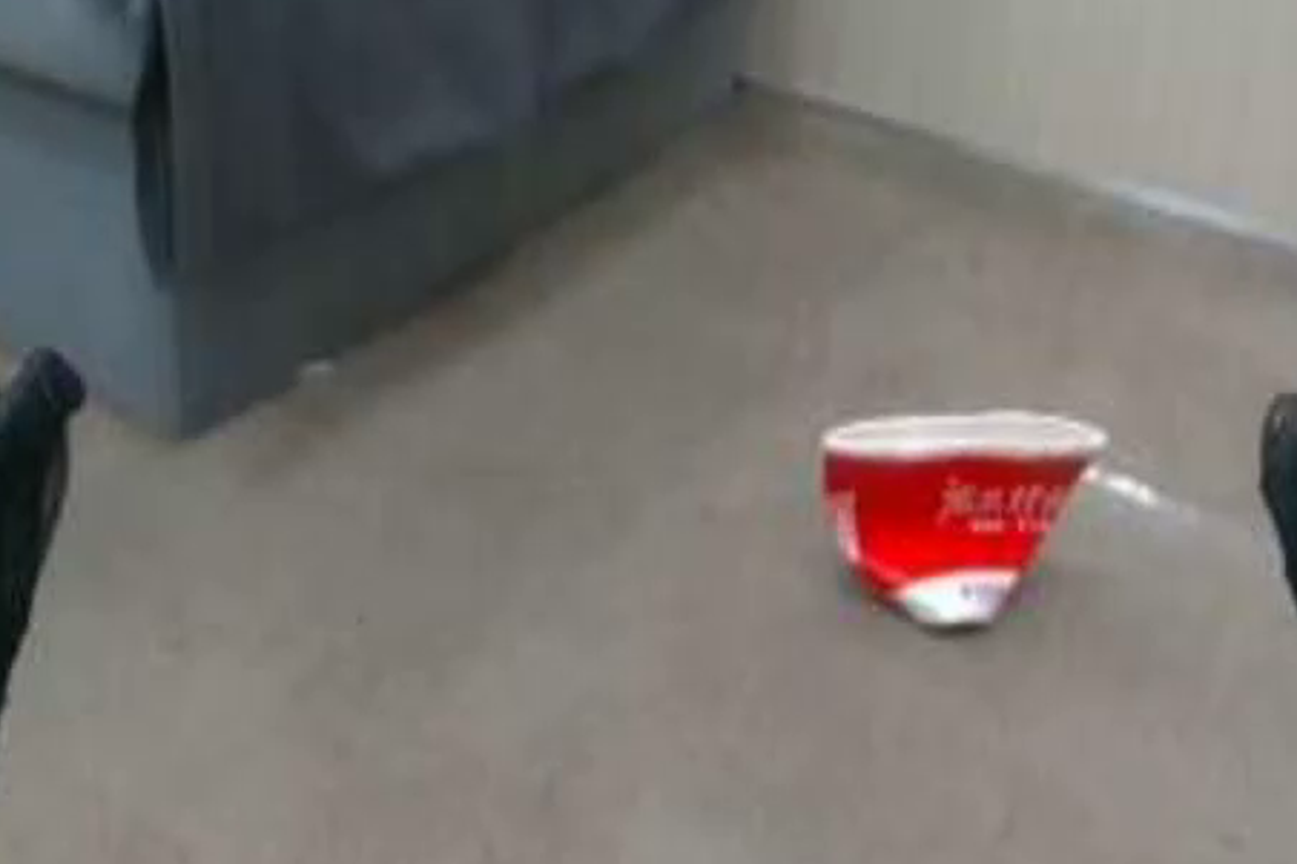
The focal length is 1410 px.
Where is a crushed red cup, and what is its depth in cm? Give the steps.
Pixel: (951, 500)
Endpoints: (833, 519), (1057, 519)
Size in the image = 1057 - 833 = 224 px
True size ≈ 12.6 cm
Distance from the camera = focal length × true size / size in the image = 1410 × 12.6 / 224 = 79.3 cm
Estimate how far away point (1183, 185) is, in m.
1.235
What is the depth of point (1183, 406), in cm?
98.9
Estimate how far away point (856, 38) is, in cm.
136.0
